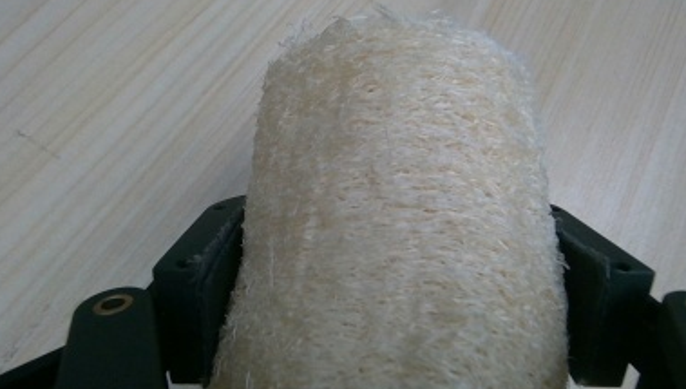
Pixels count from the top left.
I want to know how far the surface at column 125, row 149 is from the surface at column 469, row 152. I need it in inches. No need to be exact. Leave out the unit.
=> 5
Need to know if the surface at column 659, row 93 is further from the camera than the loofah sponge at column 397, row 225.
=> Yes.
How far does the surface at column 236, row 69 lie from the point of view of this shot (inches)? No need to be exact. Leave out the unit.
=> 6
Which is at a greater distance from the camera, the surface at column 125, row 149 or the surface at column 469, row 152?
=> surface at column 125, row 149
